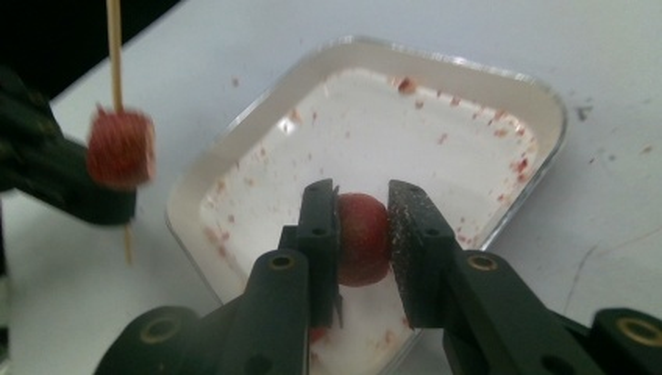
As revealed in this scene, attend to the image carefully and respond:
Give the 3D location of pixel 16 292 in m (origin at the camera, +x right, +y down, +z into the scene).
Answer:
(-0.205, 0.069, 0.220)

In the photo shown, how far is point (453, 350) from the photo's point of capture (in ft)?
0.222

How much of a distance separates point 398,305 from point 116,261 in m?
0.170

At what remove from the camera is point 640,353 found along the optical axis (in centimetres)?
5.0

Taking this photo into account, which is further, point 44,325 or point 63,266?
point 63,266

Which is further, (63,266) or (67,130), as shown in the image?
(67,130)

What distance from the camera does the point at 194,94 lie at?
11.02 inches

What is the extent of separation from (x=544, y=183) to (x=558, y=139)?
21mm

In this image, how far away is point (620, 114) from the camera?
0.133m

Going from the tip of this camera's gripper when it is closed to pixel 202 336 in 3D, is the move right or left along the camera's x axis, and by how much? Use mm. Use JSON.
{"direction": "left", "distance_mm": 31}

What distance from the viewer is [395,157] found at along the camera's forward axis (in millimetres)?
160

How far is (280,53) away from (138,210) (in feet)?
0.501

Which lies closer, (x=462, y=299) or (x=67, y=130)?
(x=462, y=299)

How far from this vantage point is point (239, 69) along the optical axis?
0.274 m

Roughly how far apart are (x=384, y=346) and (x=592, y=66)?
15.1cm

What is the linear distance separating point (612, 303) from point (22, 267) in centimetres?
32.7

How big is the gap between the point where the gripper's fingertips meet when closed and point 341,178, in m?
0.054

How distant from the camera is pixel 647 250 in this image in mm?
106

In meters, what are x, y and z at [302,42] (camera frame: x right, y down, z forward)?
(-0.022, -0.110, 0.260)

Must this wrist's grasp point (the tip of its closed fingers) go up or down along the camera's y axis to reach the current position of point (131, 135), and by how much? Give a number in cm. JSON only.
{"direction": "up", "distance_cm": 2.4}

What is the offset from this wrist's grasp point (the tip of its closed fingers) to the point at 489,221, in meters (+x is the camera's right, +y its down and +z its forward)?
(0.050, 0.006, 0.014)

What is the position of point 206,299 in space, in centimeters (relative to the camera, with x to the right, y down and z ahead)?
(-5.8, 5.3, 15.9)

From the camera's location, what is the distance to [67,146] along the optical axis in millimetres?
133

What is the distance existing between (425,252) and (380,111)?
121mm

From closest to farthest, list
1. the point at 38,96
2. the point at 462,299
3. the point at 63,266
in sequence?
the point at 462,299
the point at 38,96
the point at 63,266

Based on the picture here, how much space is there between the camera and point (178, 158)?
0.235 metres

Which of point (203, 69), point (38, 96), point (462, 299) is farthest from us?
point (203, 69)
